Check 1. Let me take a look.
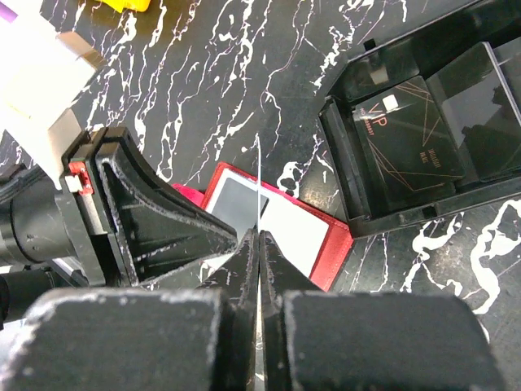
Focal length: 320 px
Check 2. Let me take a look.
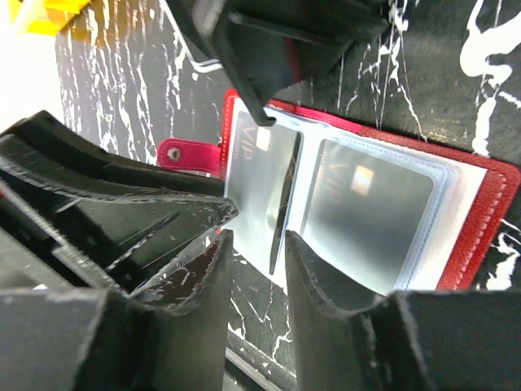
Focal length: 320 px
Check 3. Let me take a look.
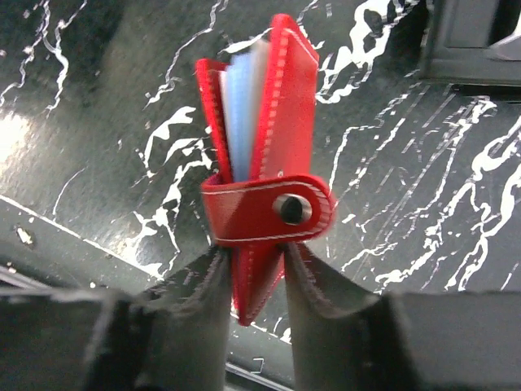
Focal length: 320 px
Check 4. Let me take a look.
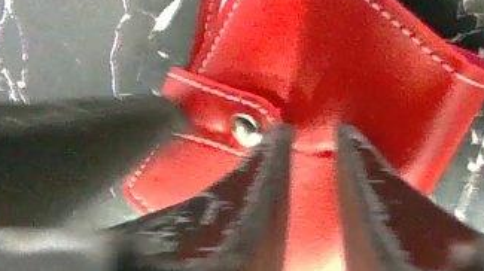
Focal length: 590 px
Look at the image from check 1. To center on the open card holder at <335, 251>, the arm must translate right.
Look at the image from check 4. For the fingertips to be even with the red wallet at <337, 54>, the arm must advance 0.010 m.
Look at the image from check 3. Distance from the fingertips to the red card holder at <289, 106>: 0.066 m.
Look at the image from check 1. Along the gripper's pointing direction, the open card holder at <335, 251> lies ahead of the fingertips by 0.062 m.
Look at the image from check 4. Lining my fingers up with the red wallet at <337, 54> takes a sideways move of 0.006 m right.
